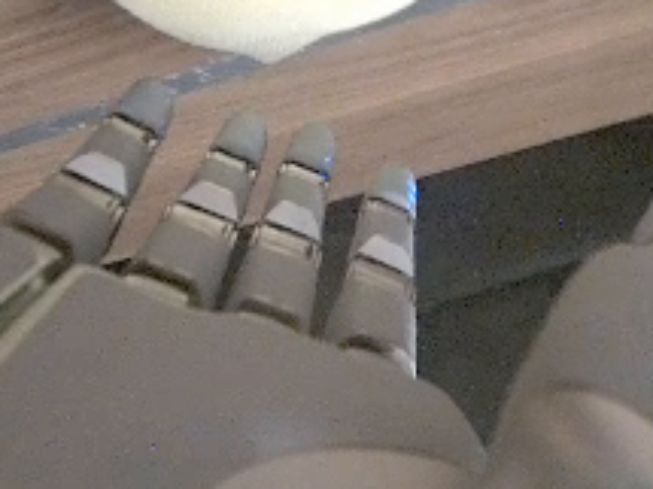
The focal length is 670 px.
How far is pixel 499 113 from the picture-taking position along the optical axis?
15.09 inches

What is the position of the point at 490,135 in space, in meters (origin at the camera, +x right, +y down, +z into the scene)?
(0.102, -0.065, 0.418)

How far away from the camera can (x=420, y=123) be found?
1.219 ft

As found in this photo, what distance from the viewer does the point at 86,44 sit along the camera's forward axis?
222mm

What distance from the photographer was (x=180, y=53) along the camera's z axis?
0.241 meters

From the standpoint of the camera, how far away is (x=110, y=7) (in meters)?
0.204

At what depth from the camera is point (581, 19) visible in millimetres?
291

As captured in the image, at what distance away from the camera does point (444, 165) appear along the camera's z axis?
18.21 inches

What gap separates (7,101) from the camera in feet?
0.808

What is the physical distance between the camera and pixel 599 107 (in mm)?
411

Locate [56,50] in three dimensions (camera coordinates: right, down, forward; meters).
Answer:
(-0.092, -0.061, 0.221)
